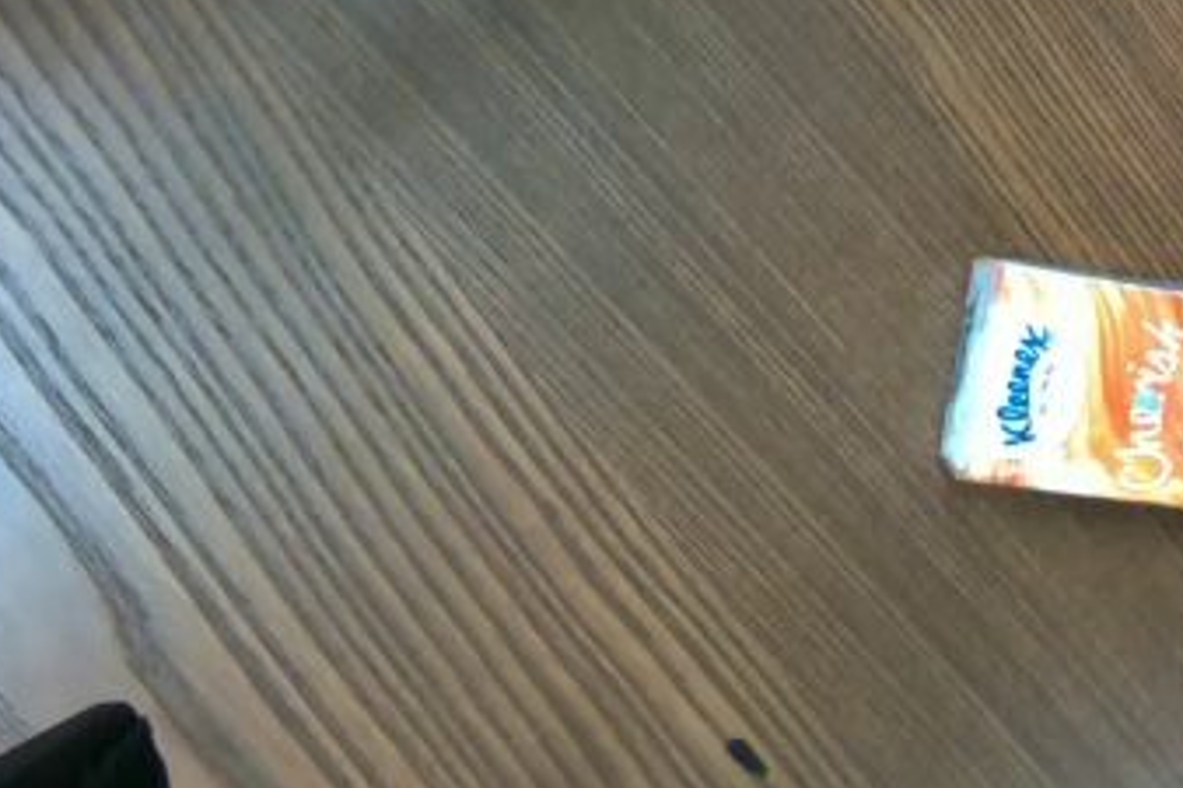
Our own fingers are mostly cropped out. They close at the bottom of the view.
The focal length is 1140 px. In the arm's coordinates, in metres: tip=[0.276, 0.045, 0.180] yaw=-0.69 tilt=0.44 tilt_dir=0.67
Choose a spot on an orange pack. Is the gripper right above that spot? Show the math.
Orange pack: at (1118, 372)
Where the gripper would land: (657, 474)
Gap right in the image ≈ 0.106 m
Gap up in the image ≈ 0.028 m
Image right, in the arm's axes = (cos(yaw), sin(yaw)) = (cos(-0.69), sin(-0.69)) = (0.771, -0.637)
Image up, in the arm's axes = (-sin(yaw), cos(yaw)) = (0.637, 0.771)
Move = gap right * image right + gap up * image up = 0.106 * (0.771, -0.637) + 0.028 * (0.637, 0.771) = (0.100, -0.046) m
New position = tip + move = (0.276, 0.045) + (0.100, -0.046) = (0.376, -0.001) m
Length of the move = sqrt(0.100^2 + (-0.046)^2) = 0.110 m
Lined up (within 0.02 m)? 0.110 >= 0.02, so no
